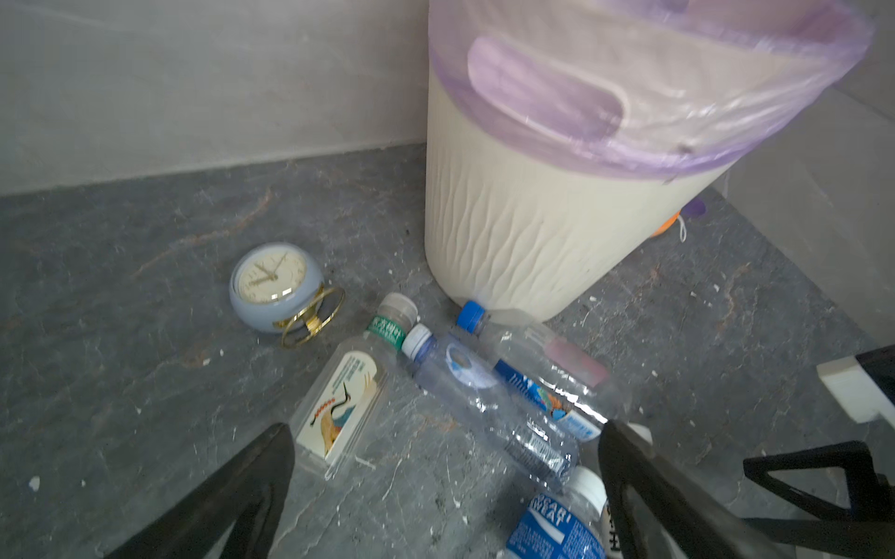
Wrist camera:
To reach the blue-labelled bottle seen at column 452, row 373, the pale blue-grey round alarm clock seen at column 278, row 274 would have to move horizontally in the image, toward the right.
As seen in the photo, from the blue-capped bottle seen at column 567, row 383 the gripper is off to the left.
The vertical direction in the picture that takes the pale blue-grey round alarm clock seen at column 278, row 274 to the blue-labelled bottle seen at column 452, row 373 is down.
Vertical direction in the photo, the pale blue-grey round alarm clock seen at column 278, row 274 to the blue-capped bottle seen at column 567, row 383: down.
